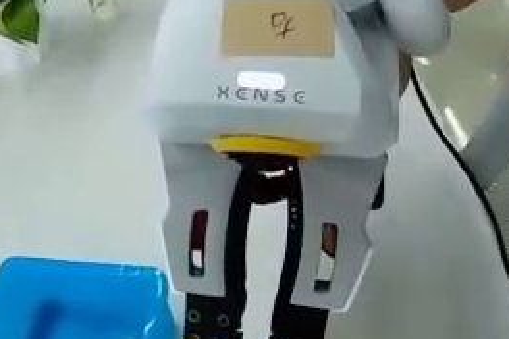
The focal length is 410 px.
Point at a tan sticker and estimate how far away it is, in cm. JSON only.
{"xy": [276, 27], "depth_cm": 9.1}
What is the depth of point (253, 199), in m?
0.18
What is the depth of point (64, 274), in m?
0.24
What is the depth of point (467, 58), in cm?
202.0
